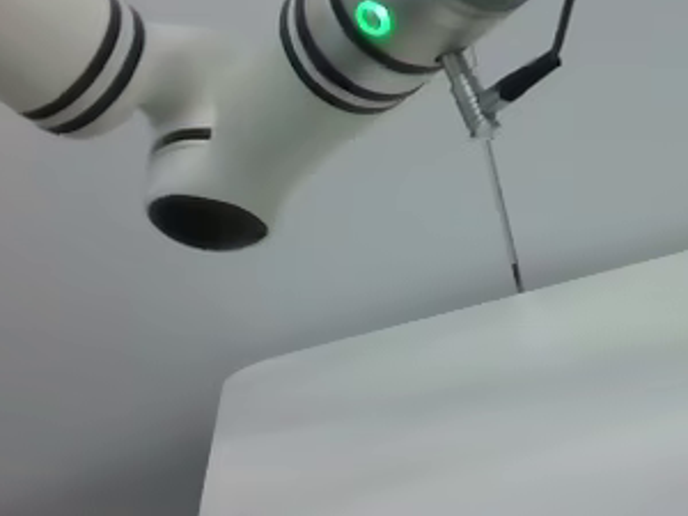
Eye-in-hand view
what is distance of the spot at (276, 354) to the camera
Give it in millimeters. No need to be exact. Just the number.
Answer:
855
So how far away from us is the spot at (60, 253) in this picture (millimeters)? No need to be exact. Just the number.
Answer:
835
Tell me if the spot at (193, 333) is beyond 1000 millimetres from the camera.
Answer:
no
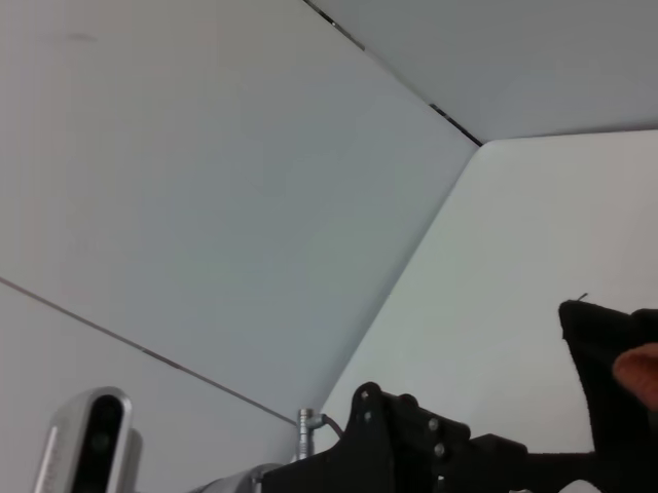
what is distance of the spot at (254, 465) to the camera
Give it in millimeters. No need to be exact. Just the number.
Answer:
703
So how far away from us is the spot at (629, 146) in this picture (millimeters)? No need to be exact. Just the number.
Answer:
540
Tell me if the spot at (84, 318) is beyond 1000 millimetres from the camera.
Answer:
no
